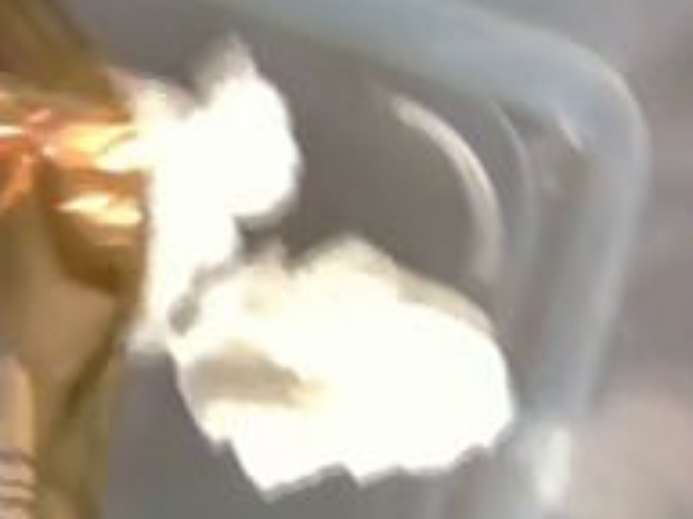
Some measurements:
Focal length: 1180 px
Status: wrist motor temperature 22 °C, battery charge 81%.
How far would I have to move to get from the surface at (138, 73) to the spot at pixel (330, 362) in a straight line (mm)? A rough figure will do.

About 71 millimeters.

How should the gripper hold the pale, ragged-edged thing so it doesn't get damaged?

Gently, with a light grip.

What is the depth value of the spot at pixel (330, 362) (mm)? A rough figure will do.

About 221 millimeters.

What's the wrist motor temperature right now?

22 °C

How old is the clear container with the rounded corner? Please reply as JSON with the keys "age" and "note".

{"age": null, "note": "The photo can't show how old the container is."}

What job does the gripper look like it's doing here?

It seems to be picking up or putting down something in a clear container.

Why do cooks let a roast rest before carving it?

So it keeps more of its juices.

